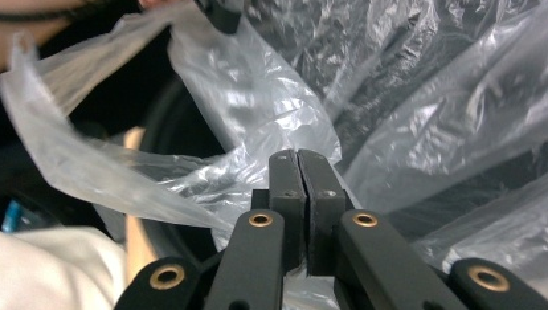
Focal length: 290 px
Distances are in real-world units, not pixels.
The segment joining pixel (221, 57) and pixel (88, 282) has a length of 39 centimetres.
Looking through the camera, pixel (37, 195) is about 47 centimetres away.
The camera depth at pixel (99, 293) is 40 centimetres.
